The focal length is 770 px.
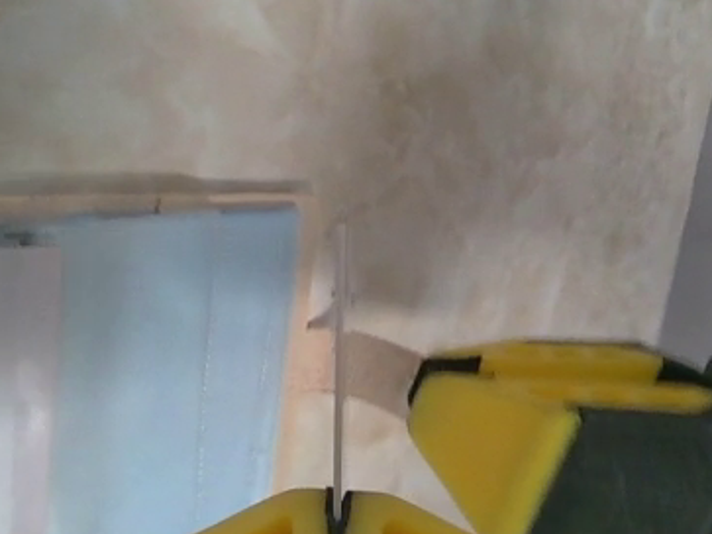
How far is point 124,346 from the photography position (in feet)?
0.568

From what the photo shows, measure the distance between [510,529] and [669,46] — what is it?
40.9cm

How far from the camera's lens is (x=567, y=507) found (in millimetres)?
154

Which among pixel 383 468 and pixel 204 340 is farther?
pixel 383 468

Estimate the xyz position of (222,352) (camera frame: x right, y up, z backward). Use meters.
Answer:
(-0.035, -0.022, -0.200)

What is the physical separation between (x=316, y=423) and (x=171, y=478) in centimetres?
6.6

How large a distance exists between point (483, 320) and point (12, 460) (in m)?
0.225

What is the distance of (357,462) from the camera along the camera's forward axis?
0.278 meters

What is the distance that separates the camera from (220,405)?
0.204 m

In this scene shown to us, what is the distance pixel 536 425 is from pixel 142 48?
0.379 ft

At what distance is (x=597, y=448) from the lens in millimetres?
153

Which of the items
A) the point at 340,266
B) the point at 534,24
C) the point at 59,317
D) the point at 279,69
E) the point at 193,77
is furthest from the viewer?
the point at 534,24

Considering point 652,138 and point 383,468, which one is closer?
point 383,468

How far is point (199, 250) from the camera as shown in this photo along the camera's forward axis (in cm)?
18.7

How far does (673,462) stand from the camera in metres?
0.151

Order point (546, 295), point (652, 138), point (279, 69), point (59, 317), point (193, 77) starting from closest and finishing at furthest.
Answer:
point (59, 317), point (193, 77), point (279, 69), point (546, 295), point (652, 138)

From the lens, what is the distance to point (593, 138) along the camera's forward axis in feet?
1.321

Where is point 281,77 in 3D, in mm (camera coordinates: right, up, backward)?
(-20, 51, -205)

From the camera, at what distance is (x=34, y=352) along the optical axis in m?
0.154

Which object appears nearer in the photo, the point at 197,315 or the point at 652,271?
the point at 197,315

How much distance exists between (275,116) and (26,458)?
0.105 metres

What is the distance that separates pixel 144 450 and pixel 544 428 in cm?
9.4

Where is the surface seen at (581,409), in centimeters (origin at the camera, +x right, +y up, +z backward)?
(4.4, -2.8, -15.4)
